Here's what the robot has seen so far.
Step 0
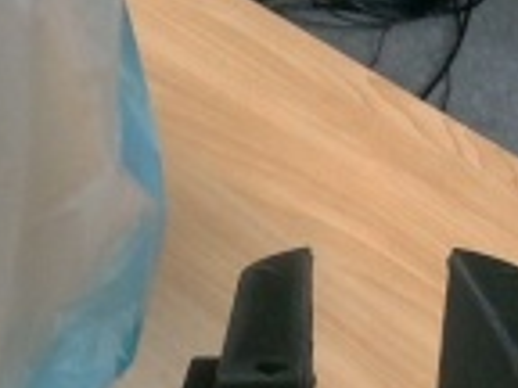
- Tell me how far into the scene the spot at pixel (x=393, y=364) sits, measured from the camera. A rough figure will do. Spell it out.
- Three hundred forty-five millimetres.
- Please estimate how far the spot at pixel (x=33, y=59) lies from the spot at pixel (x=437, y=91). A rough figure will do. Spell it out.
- One thousand four hundred forty-nine millimetres.
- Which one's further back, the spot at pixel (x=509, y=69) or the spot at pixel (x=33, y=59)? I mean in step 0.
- The spot at pixel (x=509, y=69).
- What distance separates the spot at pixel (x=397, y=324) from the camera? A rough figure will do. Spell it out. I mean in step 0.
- Three hundred sixty-two millimetres.
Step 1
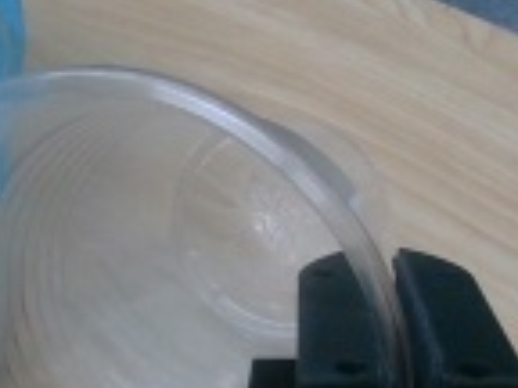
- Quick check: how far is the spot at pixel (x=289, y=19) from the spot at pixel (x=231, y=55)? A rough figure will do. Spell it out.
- Forty-five millimetres.
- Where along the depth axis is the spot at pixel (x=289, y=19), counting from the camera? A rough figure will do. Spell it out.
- Four hundred forty millimetres.
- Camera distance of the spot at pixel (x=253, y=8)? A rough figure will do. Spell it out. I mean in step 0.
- Five hundred fifty-one millimetres.
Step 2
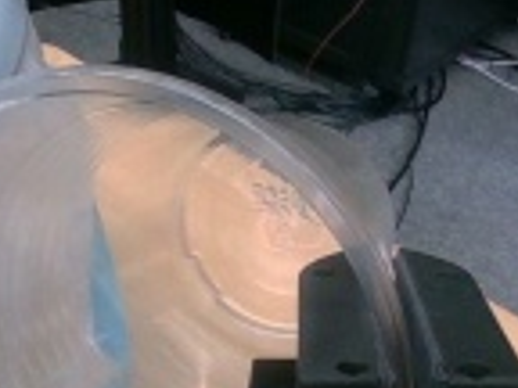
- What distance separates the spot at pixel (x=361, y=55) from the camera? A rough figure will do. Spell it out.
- One thousand seven hundred sixteen millimetres.
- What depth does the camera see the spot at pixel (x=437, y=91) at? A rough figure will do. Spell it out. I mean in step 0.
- One thousand five hundred thirty-seven millimetres.
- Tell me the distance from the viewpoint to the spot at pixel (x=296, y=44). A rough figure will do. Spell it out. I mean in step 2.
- One thousand seven hundred forty-seven millimetres.
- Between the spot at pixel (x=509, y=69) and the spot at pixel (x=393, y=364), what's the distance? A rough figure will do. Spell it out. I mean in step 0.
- One thousand three hundred eighty-four millimetres.
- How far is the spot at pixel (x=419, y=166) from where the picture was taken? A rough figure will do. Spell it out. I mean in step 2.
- One thousand six hundred seventy-six millimetres.
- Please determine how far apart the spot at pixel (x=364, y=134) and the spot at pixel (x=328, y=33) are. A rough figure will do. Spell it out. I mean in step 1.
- Eighty-one millimetres.
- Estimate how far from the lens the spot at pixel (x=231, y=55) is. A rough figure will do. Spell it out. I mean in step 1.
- Four hundred seventeen millimetres.
